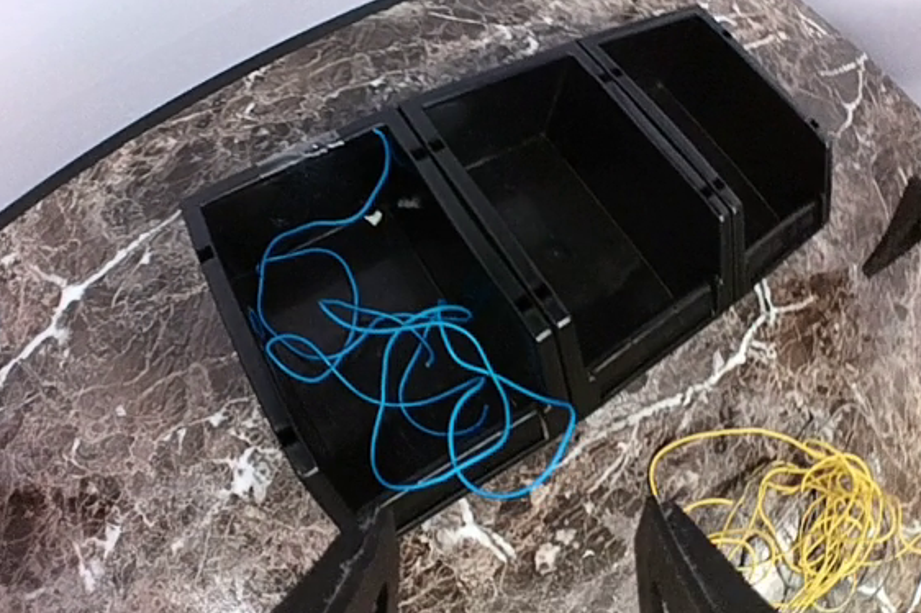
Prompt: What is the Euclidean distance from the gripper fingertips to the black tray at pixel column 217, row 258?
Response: 7.4in

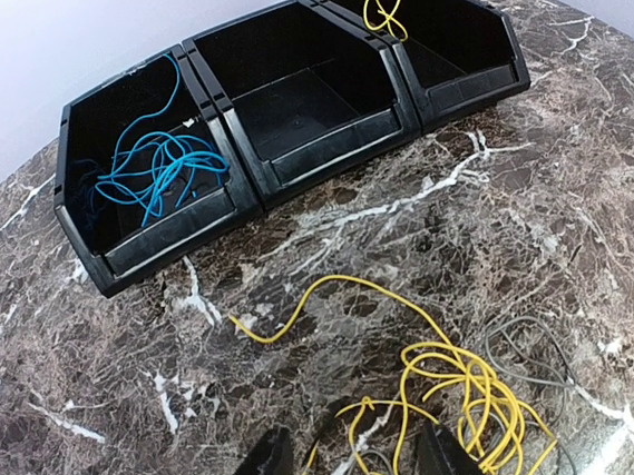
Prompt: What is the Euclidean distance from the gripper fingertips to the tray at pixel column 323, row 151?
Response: 7.3in

